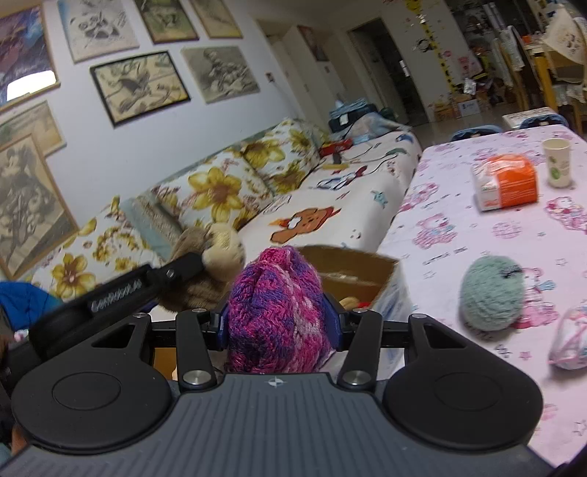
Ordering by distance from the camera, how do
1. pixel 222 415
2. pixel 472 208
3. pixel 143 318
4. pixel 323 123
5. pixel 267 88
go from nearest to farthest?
pixel 222 415 < pixel 143 318 < pixel 472 208 < pixel 267 88 < pixel 323 123

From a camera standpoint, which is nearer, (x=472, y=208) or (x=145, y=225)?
(x=472, y=208)

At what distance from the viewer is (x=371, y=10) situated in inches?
96.61

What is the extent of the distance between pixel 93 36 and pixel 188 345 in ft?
5.389

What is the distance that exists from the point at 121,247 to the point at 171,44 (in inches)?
49.11

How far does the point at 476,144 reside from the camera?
1.721 feet

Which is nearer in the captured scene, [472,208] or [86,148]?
[472,208]

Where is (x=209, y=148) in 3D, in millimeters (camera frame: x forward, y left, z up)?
(1404, 381, 463)

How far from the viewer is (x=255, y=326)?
0.094 m

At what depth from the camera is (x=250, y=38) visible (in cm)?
172.2

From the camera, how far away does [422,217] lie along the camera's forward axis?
1.226 feet

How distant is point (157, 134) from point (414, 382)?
139.5 cm

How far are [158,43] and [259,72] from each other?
2.634ft

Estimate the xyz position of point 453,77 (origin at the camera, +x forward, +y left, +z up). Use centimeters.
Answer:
(242.6, -214.0, 191.5)

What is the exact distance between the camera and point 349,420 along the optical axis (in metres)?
0.041

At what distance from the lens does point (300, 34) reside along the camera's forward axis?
224.8cm

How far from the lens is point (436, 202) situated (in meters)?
0.390
